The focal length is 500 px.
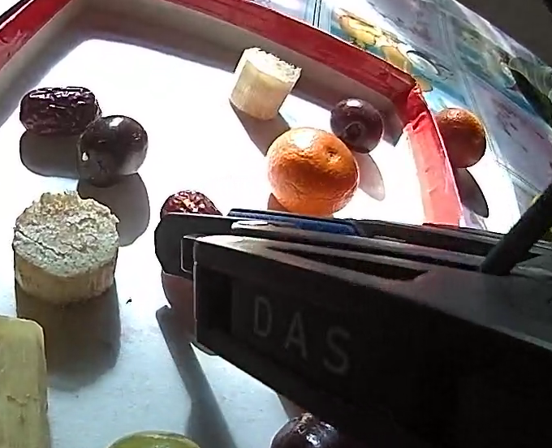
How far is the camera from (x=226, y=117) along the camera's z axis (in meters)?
0.233

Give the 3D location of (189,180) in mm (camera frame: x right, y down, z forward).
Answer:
(-33, -17, 197)

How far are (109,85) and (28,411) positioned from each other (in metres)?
0.165

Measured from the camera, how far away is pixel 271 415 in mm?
145

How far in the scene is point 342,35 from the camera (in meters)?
0.372

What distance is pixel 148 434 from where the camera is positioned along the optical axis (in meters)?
0.106

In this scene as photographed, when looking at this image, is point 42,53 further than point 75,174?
Yes

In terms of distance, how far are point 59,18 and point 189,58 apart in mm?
71

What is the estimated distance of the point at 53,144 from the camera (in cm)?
18.2

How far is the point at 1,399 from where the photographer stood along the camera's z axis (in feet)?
0.301

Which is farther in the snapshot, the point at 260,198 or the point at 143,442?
the point at 260,198

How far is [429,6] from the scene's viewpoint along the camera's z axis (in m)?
0.531

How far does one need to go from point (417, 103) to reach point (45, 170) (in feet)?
0.664

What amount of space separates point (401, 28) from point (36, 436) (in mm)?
466

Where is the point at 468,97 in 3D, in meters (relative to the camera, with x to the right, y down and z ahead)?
(0.169, -0.114, 0.403)

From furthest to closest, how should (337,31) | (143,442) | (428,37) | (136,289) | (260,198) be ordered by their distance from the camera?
(428,37) → (337,31) → (260,198) → (136,289) → (143,442)

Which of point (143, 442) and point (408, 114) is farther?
point (408, 114)

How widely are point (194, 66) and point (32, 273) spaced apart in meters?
0.162

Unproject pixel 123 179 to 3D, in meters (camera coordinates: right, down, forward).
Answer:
(-0.055, -0.017, 0.180)

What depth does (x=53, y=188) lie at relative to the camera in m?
0.168

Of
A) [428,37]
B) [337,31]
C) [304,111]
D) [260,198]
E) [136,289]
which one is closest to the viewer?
[136,289]

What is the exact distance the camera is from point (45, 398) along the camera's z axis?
104 millimetres

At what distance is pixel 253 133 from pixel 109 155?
0.275ft
